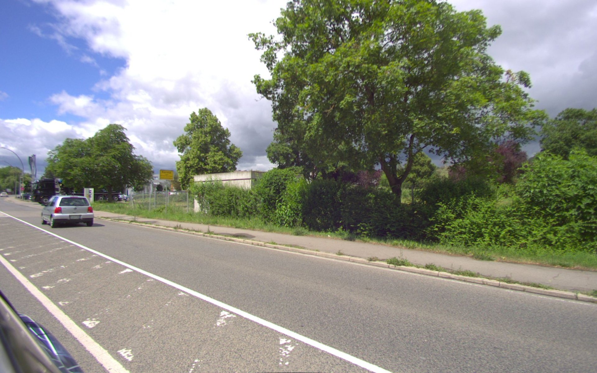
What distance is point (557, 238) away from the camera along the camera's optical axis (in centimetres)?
757

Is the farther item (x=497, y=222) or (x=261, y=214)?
(x=261, y=214)

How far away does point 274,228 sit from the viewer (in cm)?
1255

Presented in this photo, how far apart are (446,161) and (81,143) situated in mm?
47099

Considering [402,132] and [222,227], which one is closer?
[402,132]

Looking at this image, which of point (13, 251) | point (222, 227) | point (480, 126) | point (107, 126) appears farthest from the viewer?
point (107, 126)

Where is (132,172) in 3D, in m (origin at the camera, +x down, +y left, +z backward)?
(-1.75, 22.34, -42.87)

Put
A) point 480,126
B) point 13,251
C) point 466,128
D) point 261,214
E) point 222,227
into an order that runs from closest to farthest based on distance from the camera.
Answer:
1. point 13,251
2. point 466,128
3. point 480,126
4. point 222,227
5. point 261,214

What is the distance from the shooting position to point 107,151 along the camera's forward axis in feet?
130

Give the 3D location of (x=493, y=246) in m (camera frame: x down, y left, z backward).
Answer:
(1.58, -5.34, -8.29)

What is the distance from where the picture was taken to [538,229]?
8.13m

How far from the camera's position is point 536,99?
8740mm

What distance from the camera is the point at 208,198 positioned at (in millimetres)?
18052

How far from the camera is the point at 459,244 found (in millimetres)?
9052

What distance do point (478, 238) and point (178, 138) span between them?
3608 cm

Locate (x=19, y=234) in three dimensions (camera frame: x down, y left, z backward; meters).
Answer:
(1.75, 10.13, -11.45)

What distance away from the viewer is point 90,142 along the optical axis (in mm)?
41058

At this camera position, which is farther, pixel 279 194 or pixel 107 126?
pixel 107 126

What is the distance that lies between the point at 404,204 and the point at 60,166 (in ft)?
136

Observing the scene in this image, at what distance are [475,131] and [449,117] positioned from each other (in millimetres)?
1750

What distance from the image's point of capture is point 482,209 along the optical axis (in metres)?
8.98

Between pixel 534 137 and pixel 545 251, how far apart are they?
3331mm

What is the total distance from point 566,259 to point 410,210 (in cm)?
400
